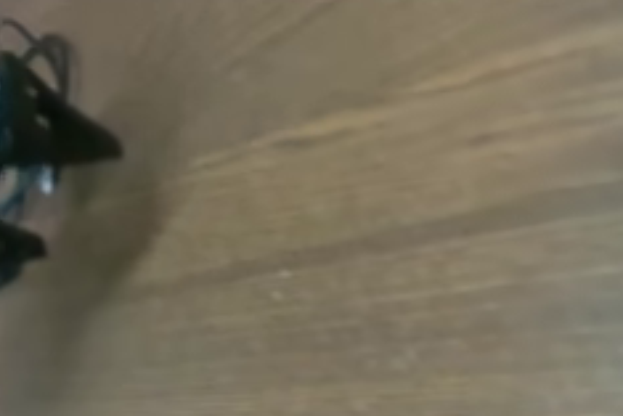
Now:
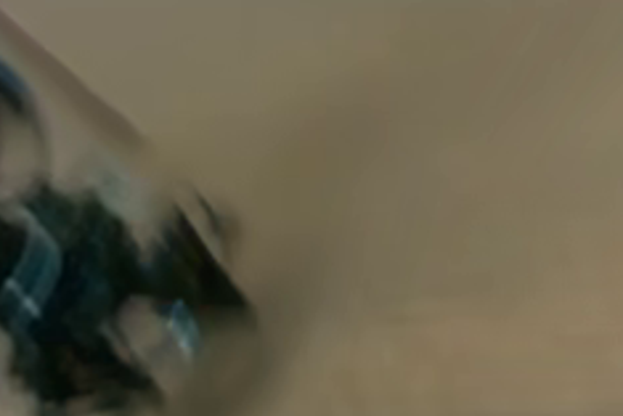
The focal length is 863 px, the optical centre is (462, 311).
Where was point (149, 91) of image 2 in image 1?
out of view
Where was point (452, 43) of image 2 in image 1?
out of view
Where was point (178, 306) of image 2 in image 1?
[30, 146]
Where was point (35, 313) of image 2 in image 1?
out of view
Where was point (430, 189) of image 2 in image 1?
out of view
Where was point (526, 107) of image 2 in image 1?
out of view
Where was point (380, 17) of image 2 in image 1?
out of view
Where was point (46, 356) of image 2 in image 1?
out of view
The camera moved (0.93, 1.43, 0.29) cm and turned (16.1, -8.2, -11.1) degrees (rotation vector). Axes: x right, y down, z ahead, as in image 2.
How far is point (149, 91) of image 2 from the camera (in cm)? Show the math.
Same point in image 1: out of view, so can't triangulate
Estimated depth ≈ 98.2 cm
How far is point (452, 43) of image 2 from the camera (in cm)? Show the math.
Same point in image 1: out of view, so can't triangulate
Estimated depth ≈ 65.3 cm
